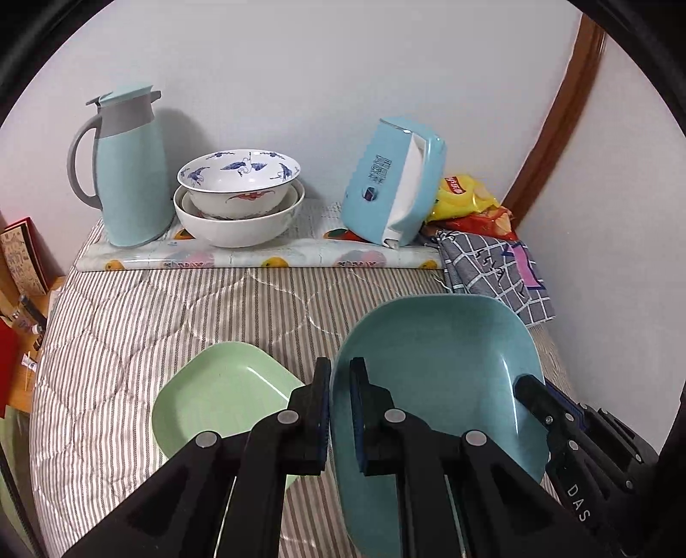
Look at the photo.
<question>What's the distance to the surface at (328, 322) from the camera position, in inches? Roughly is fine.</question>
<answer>Roughly 13 inches from the viewpoint.</answer>
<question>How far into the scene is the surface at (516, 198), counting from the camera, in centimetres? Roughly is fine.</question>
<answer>The depth is 57 centimetres.</answer>
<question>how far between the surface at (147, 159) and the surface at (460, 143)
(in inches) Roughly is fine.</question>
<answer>About 23 inches apart.</answer>
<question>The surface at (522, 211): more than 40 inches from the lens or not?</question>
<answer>no</answer>
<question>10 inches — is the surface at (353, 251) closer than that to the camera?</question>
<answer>no</answer>
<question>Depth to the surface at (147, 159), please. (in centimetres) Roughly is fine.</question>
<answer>I'd say 25 centimetres.</answer>
